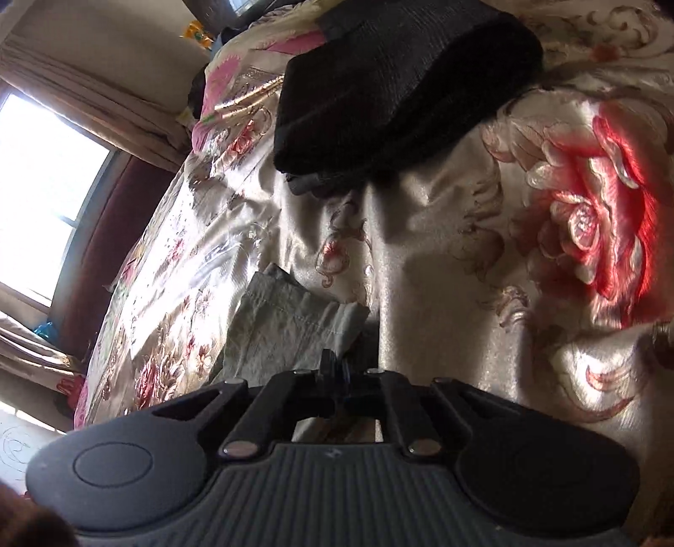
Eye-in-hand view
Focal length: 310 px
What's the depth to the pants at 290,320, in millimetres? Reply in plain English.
The pants at 290,320 sits 185 mm from the camera.
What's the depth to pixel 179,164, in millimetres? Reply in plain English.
Pixel 179,164 sits 1858 mm from the camera.
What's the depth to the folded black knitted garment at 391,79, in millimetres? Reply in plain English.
The folded black knitted garment at 391,79 sits 194 mm from the camera.
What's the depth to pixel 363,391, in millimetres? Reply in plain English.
Pixel 363,391 sits 90 mm from the camera.
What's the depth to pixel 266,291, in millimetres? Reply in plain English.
Pixel 266,291 sits 202 mm from the camera.
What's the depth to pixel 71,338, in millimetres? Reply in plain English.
Pixel 71,338 sits 1771 mm from the camera.
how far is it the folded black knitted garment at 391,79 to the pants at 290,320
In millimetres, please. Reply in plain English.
Going straight from the folded black knitted garment at 391,79 to the pants at 290,320 covers 184 mm.
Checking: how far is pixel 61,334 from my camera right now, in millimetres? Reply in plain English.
Pixel 61,334 sits 1739 mm from the camera.
